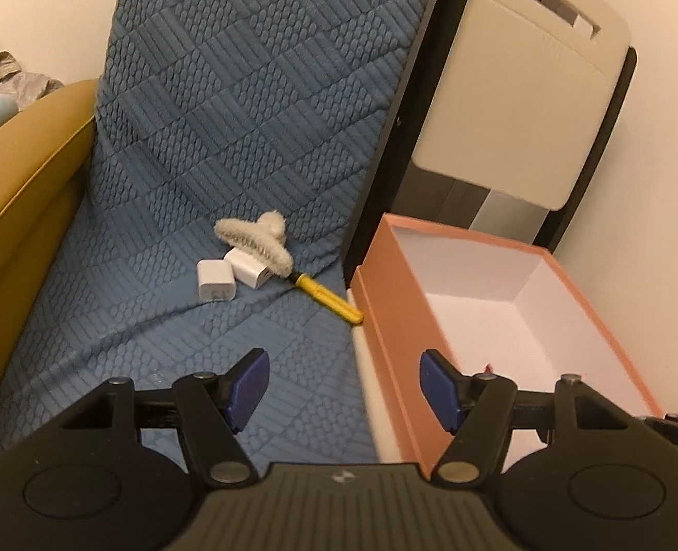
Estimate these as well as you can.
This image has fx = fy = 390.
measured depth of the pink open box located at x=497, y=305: 0.626m
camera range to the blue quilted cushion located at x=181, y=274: 0.466m
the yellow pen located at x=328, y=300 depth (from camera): 0.501m
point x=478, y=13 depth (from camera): 0.351m
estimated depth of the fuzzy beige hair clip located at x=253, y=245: 0.478m
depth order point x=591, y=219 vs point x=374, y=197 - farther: point x=591, y=219
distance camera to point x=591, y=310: 0.479m
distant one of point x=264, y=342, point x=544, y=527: point x=264, y=342
